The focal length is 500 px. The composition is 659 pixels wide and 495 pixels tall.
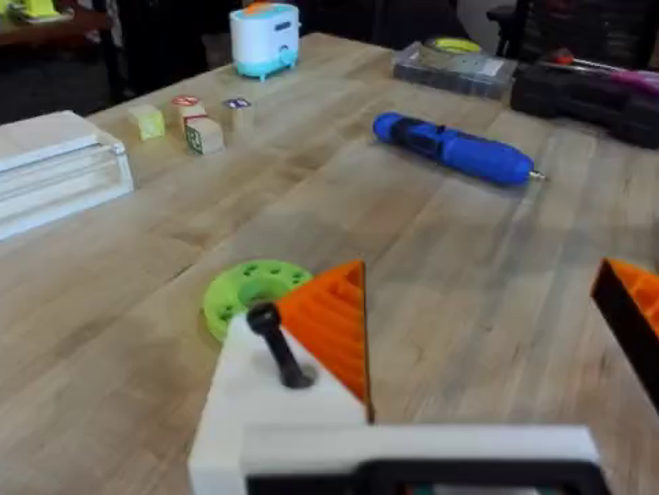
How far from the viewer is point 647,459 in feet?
0.993

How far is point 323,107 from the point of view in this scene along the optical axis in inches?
29.01

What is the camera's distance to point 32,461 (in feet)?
0.974

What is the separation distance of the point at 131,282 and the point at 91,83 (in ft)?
9.644

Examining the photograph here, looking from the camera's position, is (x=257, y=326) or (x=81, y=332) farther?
(x=81, y=332)

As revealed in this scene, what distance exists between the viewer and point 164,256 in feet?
1.470

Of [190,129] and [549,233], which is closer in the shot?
[549,233]

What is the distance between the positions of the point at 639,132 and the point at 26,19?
1.459 m

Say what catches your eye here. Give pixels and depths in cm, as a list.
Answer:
- small black screw (278, 343): 13.5 cm

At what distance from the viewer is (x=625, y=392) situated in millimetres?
344

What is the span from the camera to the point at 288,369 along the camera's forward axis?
0.136 meters

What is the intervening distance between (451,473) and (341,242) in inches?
14.76

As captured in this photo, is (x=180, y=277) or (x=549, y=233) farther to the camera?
(x=549, y=233)

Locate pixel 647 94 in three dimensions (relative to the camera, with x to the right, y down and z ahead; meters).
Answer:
(0.454, -0.219, 0.685)

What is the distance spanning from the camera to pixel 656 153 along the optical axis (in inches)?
26.44

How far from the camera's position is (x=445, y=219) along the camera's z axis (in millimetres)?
513

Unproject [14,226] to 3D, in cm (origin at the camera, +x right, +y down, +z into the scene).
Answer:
(-27.6, -1.9, 46.2)

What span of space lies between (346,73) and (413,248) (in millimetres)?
493
